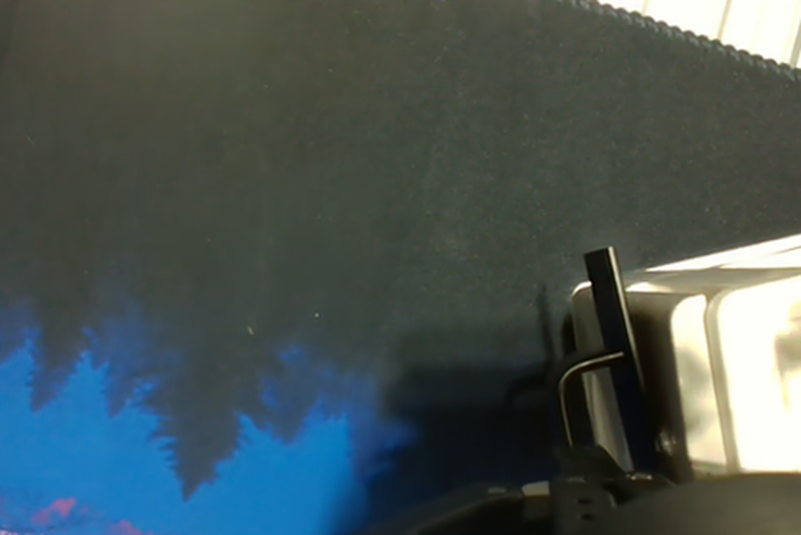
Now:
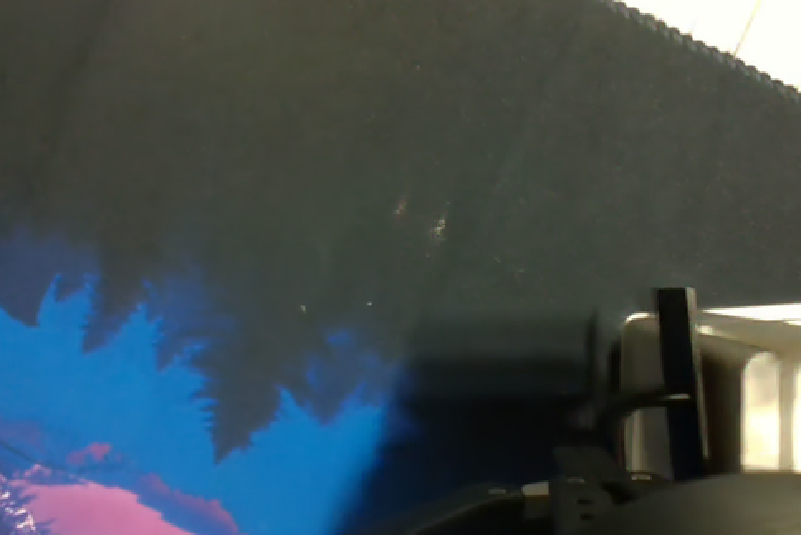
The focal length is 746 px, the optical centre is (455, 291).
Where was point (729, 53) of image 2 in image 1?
[637, 12]
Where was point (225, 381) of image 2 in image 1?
[182, 416]
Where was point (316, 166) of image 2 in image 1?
[241, 185]
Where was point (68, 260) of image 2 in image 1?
[2, 319]
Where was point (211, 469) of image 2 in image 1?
[181, 507]
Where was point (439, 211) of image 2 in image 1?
[372, 212]
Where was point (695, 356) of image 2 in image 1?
[625, 311]
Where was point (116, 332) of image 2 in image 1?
[63, 384]
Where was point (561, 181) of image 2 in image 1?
[489, 164]
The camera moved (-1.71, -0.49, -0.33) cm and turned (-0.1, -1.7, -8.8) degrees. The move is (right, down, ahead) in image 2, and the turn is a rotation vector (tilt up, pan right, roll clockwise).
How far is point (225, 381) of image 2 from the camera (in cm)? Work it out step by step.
Match in image 1: (182, 416)
Lens distortion: small
With the camera's turn undone = (182, 416) rotated by (0.1, 1.7, 8.8) degrees = (191, 372)
Disparity in x = 191 - 225 = -34 px
Pixels from centre = 191 - 455 = -264 px
Depth = (focal length × move right - pixels from centre × move ahead) / disparity = (746 × (-1.71) - (-264) × (-0.33)) / (-34) = (-1275.66 - 87.12) / (-34) = -1362.78 / (-34) = 40.1 cm
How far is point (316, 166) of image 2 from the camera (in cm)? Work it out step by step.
Match in image 1: (241, 185)
Lens distortion: small
With the camera's turn undone = (241, 185) rotated by (0.1, 1.7, 8.8) degrees = (283, 155)
Disparity in x = 283 - 316 = -33 px
Pixels from centre = 283 - 455 = -172 px
Depth = (focal length × move right - pixels from centre × move ahead) / disparity = (746 × (-1.71) - (-172) × (-0.33)) / (-33) = (-1275.66 - 56.76) / (-33) = -1332.42 / (-33) = 40.4 cm
